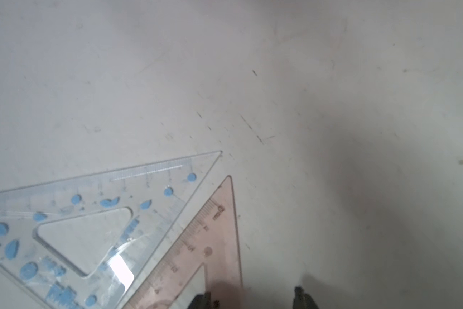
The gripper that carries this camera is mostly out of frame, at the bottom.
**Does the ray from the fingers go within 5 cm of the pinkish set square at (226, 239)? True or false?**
True

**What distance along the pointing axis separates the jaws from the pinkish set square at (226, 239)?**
~0.017 m

